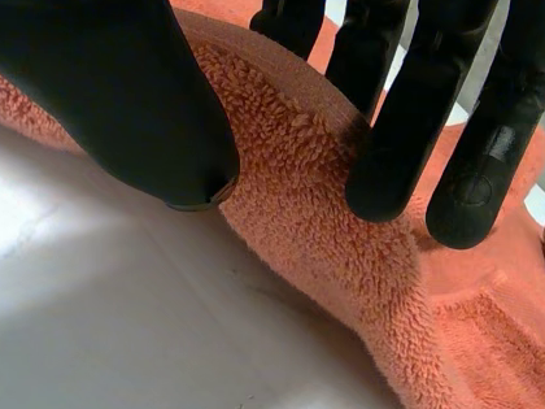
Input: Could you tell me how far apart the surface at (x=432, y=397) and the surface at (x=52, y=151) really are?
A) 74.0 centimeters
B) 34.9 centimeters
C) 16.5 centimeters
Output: C
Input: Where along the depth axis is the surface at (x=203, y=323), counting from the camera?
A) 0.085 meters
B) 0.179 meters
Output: B
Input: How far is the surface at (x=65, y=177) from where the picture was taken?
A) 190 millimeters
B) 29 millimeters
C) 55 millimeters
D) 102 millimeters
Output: A
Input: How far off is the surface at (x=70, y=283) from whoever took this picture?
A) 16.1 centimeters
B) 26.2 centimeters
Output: A
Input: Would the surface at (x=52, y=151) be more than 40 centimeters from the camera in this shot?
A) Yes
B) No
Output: B
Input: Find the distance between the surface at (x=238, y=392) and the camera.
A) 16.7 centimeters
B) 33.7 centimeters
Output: A
